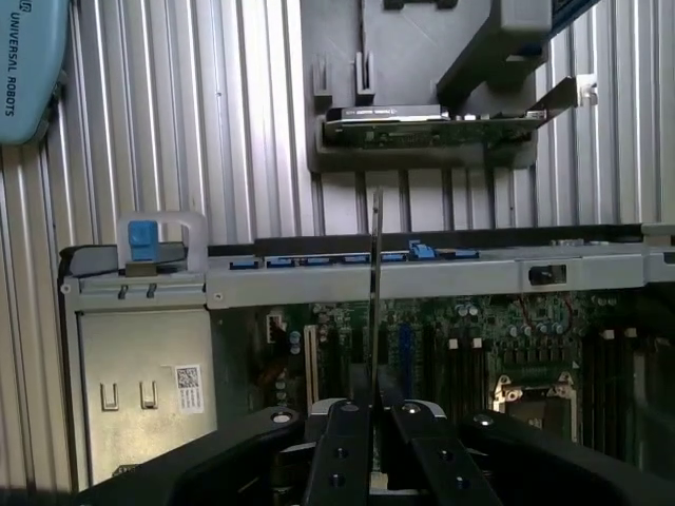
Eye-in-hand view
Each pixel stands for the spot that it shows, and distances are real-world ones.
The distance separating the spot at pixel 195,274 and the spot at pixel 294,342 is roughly 164 millimetres.
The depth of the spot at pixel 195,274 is 211 millimetres.
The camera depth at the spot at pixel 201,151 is 365 millimetres.
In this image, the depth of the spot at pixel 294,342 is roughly 357 millimetres.
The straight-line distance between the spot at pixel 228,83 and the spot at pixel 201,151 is 64 millimetres.
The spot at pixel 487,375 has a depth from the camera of 366 millimetres.
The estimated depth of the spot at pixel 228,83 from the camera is 364 millimetres.
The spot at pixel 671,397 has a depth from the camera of 342 millimetres.
